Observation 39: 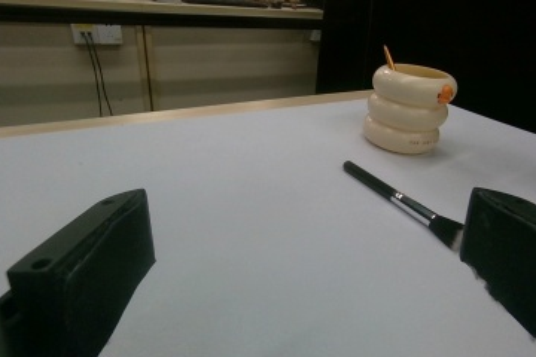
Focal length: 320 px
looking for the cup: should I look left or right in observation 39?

right

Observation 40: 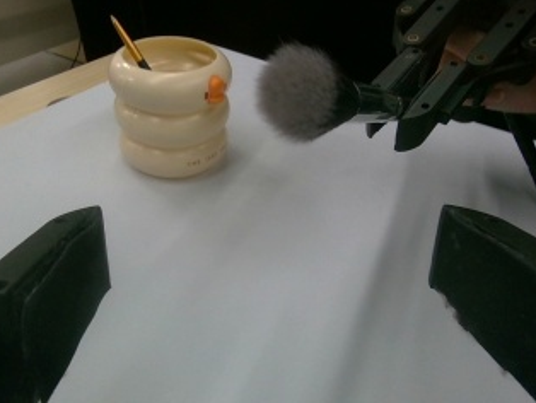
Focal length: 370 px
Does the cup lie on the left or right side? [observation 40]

left

